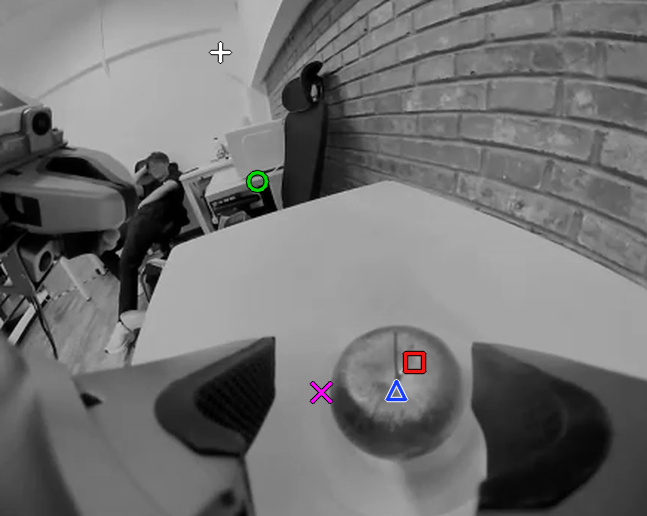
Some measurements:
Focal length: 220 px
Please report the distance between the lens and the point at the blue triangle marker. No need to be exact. roughly 0.10 metres
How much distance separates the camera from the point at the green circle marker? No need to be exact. roughly 1.09 metres
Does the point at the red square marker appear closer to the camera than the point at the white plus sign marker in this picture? yes
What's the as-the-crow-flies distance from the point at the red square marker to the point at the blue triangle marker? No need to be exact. roughly 0.02 metres
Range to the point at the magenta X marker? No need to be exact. roughly 0.19 metres
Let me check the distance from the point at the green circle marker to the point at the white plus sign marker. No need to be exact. roughly 1.85 metres
